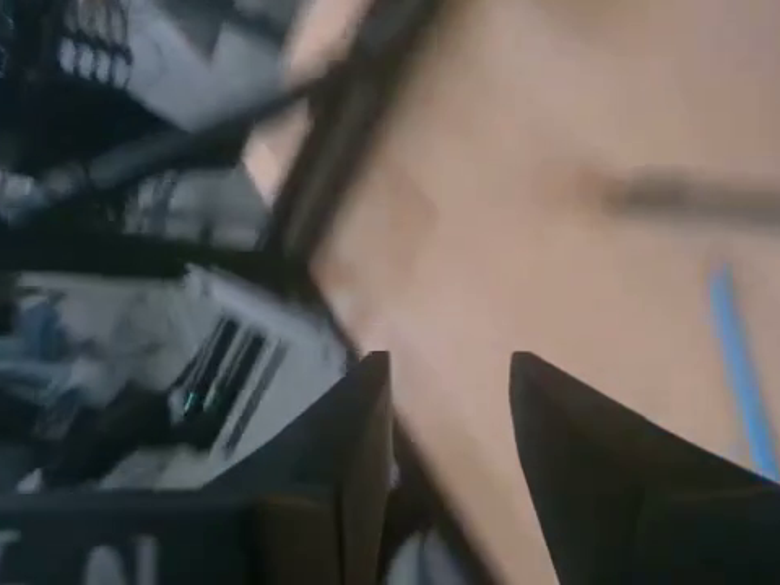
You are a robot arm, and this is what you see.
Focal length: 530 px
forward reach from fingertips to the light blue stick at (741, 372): 5 inches
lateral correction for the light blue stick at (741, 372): right
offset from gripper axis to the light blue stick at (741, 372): 6 inches right, 3 inches down
